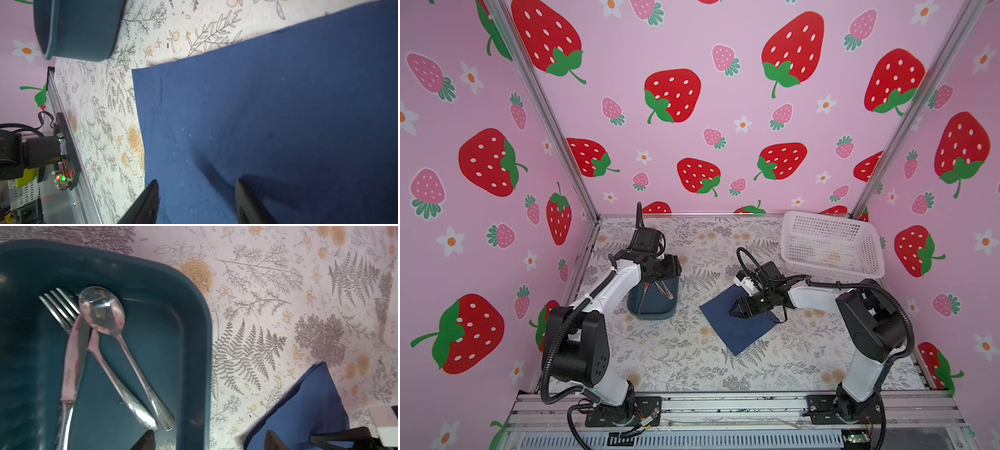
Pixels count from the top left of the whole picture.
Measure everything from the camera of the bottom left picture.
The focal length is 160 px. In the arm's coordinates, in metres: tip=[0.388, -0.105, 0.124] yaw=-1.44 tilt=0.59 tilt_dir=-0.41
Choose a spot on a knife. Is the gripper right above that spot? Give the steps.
Knife: pixel (71, 357)
Where the gripper would land: (179, 392)
Gap right in the picture ≈ -0.107 m
Gap up in the picture ≈ 0.043 m
Picture right, in the arm's axes = (cos(yaw), sin(yaw)) = (cos(-1.44), sin(-1.44)) = (0.130, -0.991)
Picture up, in the arm's axes = (-sin(yaw), cos(yaw)) = (0.991, 0.130)
Move = gap right × picture right + gap up × picture up = -0.107 × (0.130, -0.991) + 0.043 × (0.991, 0.130) = (0.029, 0.112) m
Goal = tip + move = (0.388, -0.105) + (0.029, 0.112) = (0.417, 0.007) m
Length of the move = √(0.029² + 0.112²) = 0.116 m
Lined up (within 0.02 m)? 0.116 ≥ 0.02, so no
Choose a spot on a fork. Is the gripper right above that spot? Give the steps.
Fork: pixel (57, 306)
Where the gripper would land: (179, 392)
Gap right in the picture ≈ -0.117 m
Gap up in the picture ≈ 0.088 m
Picture right, in the arm's axes = (cos(yaw), sin(yaw)) = (cos(-1.44), sin(-1.44)) = (0.130, -0.991)
Picture up, in the arm's axes = (-sin(yaw), cos(yaw)) = (0.991, 0.130)
Move = gap right × picture right + gap up × picture up = -0.117 × (0.130, -0.991) + 0.088 × (0.991, 0.130) = (0.072, 0.127) m
Goal = tip + move = (0.388, -0.105) + (0.072, 0.127) = (0.460, 0.022) m
Length of the move = √(0.072² + 0.127²) = 0.146 m
Lined up (within 0.02 m)? 0.146 ≥ 0.02, so no
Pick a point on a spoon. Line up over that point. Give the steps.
Spoon: pixel (102, 310)
Where the gripper would land: (179, 392)
Gap right in the picture ≈ -0.078 m
Gap up in the picture ≈ 0.085 m
Picture right, in the arm's axes = (cos(yaw), sin(yaw)) = (cos(-1.44), sin(-1.44)) = (0.130, -0.991)
Picture up, in the arm's axes = (-sin(yaw), cos(yaw)) = (0.991, 0.130)
Move = gap right × picture right + gap up × picture up = -0.078 × (0.130, -0.991) + 0.085 × (0.991, 0.130) = (0.074, 0.088) m
Goal = tip + move = (0.388, -0.105) + (0.074, 0.088) = (0.462, -0.017) m
Length of the move = √(0.074² + 0.088²) = 0.115 m
Lined up to begin with (within 0.02 m)? 0.115 ≥ 0.02, so no
